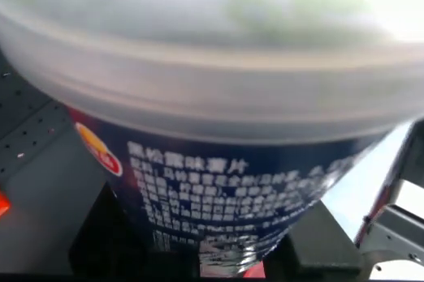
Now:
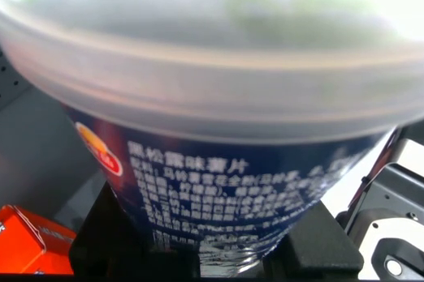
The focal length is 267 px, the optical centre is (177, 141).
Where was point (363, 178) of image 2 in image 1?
[364, 217]
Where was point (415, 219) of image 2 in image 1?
[417, 260]
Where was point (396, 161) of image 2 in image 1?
[395, 202]
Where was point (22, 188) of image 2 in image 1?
[42, 246]
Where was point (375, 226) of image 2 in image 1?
[378, 269]
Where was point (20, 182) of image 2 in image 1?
[41, 241]
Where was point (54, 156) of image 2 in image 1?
[71, 214]
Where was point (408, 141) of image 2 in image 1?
[404, 182]
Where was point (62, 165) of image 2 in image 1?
[79, 223]
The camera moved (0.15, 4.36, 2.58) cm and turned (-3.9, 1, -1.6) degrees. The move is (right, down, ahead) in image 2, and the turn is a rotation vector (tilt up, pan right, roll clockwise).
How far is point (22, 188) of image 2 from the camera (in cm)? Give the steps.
Match in image 1: (42, 246)
Lens distortion: small
Corrected for the turn = (42, 246) rotated by (3.9, -1, 1.6) degrees = (37, 223)
Disparity in y = 223 - 188 = 35 px
Pixels from centre = 223 - 141 = 82 px
Depth = (focal length · move down - pixels from centre · move ahead) / disparity = (267 · 4.36 - 82 · 2.58) / 35 = (1164.12 - 211.56) / 35 = 952.56 / 35 = 27.2 cm
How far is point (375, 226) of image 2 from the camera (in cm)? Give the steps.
Match in image 1: (378, 269)
Lens distortion: small
Corrected for the turn = (378, 269) rotated by (3.9, -1, 1.6) degrees = (362, 251)
Disparity in y = 251 - 226 = 25 px
Pixels from centre = 251 - 141 = 110 px
Depth = (focal length · move down - pixels from centre · move ahead) / disparity = (267 · 4.36 - 110 · 2.58) / 25 = (1164.12 - 283.8) / 25 = 880.32 / 25 = 35.2 cm
